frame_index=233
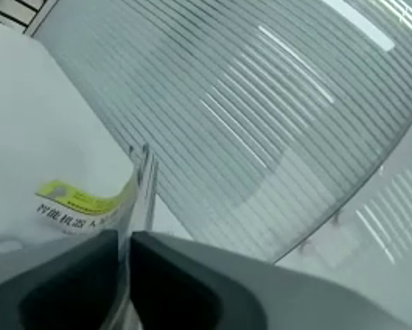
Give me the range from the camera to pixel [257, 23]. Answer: 55.5 cm
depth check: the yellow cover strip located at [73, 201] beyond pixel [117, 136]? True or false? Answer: false
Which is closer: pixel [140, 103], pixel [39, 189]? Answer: pixel [39, 189]
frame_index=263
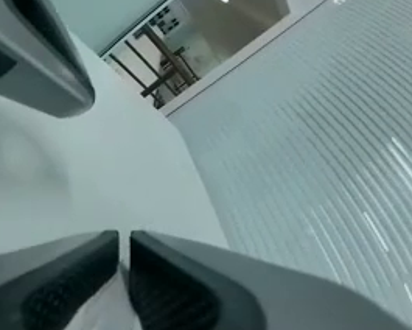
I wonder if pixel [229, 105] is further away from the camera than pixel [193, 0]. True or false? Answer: false
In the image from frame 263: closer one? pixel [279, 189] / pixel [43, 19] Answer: pixel [43, 19]
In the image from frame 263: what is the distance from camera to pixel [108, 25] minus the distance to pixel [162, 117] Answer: 57.0 cm
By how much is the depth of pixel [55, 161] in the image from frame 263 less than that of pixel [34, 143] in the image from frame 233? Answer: 9.8 cm
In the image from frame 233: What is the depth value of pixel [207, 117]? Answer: 58.9 cm
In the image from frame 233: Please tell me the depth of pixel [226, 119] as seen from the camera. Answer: 58.2 cm
